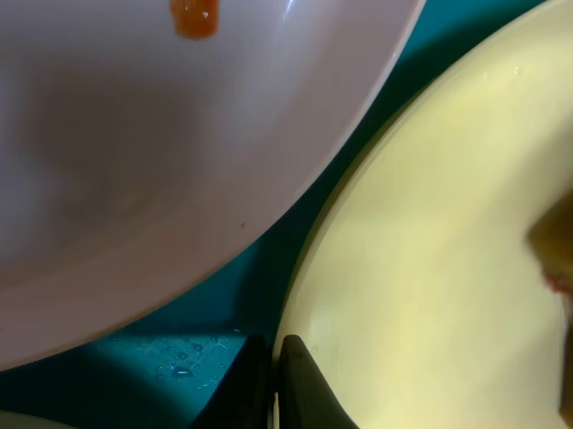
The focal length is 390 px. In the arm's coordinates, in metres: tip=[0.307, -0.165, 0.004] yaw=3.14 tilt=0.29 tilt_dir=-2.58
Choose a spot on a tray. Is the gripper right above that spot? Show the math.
Tray: pixel (165, 356)
Where the gripper would land: (261, 330)
Error right in the picture ≈ -0.025 m
Error up in the picture ≈ -0.005 m
Picture right, in the arm's axes = (cos(yaw), sin(yaw)) = (cos(3.14), sin(3.14)) = (-1.000, 0.002)
Picture up, in the arm's axes = (-sin(yaw), cos(yaw)) = (-0.002, -1.000)
Move = error right × picture right + error up × picture up = -0.025 × (-1.000, 0.002) + (-0.005) × (-0.002, -1.000) = (0.025, 0.005) m
Target = tip + move = (0.307, -0.165) + (0.025, 0.005) = (0.332, -0.160) m
Distance to move = √(0.025² + 0.005²) = 0.025 m
Lined up (within 0.02 m)? 0.025 ≥ 0.02, so no
